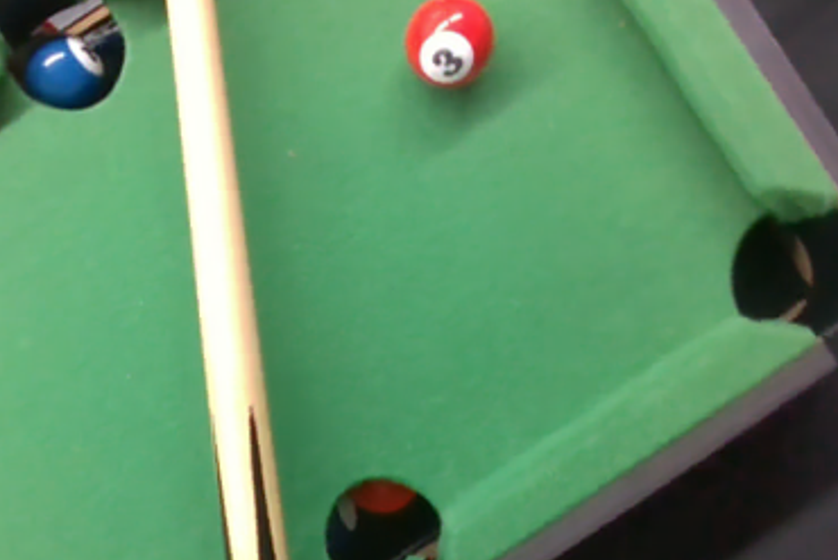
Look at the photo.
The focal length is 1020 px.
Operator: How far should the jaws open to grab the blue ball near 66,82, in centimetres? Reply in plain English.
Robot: From the image, the width of the blue ball near 66,82 is estimated at 2.1cm.
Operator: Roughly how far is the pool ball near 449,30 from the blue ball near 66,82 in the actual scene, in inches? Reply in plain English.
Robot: The pool ball near 449,30 and the blue ball near 66,82 sit about 4.5in from each other.
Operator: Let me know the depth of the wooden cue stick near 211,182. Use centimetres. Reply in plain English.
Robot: Measured from the camera, the wooden cue stick near 211,182 is 28.0cm away.
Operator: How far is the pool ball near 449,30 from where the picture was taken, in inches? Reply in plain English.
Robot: The distance between the lens and the pool ball near 449,30 is 11.2in.
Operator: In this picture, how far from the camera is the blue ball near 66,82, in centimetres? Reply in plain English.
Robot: Along the camera's viewing axis, the blue ball near 66,82 is 30.6cm out.
